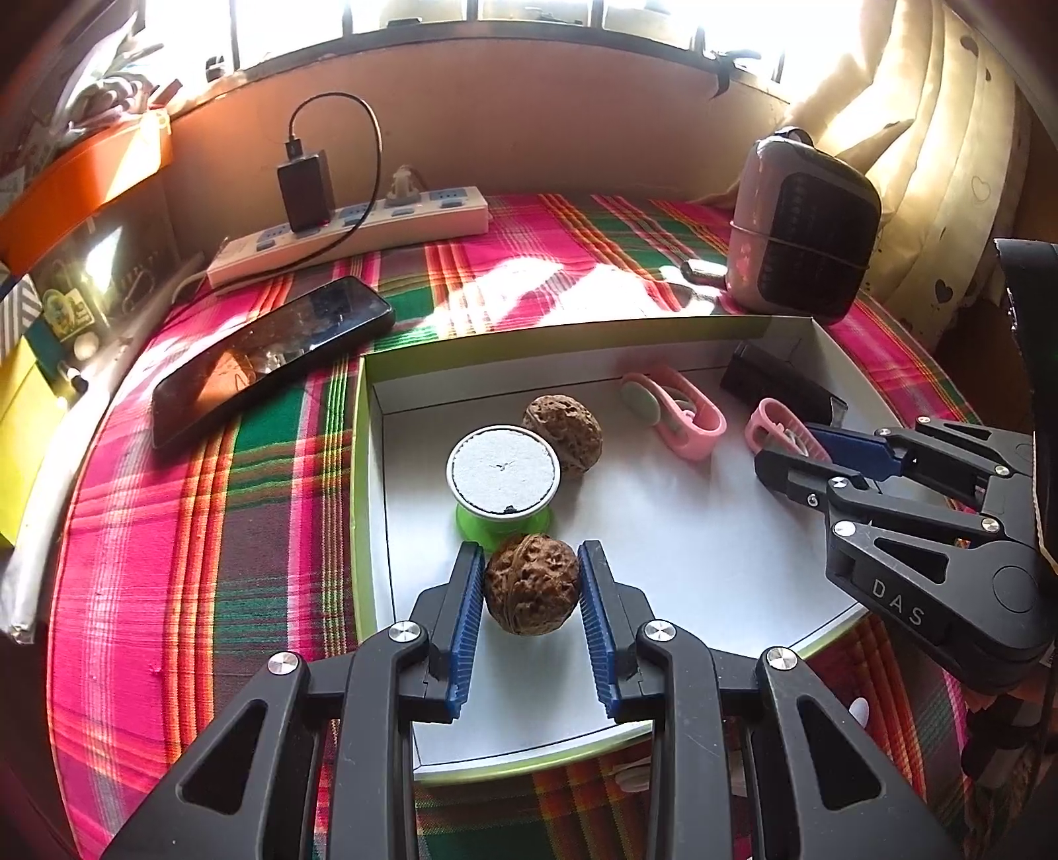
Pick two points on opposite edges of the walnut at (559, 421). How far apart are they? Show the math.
Real size: about 3.2 cm
Opposite edges: (539, 397), (595, 464)
Size in the image = sqrt((595 - 539)^2 + (464 - 397)^2) = 87 px
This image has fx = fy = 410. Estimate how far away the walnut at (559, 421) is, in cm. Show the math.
Distance from the camera = focal length * real size / size in the image = 410 * 3.2 / 87 = 15.1 cm
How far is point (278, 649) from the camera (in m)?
0.110
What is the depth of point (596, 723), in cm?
10.3
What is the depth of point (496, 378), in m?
0.174
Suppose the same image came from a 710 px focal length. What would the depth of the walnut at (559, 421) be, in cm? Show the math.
Distance from the camera = focal length * real size / size in the image = 710 * 3.2 / 87 = 26.1 cm
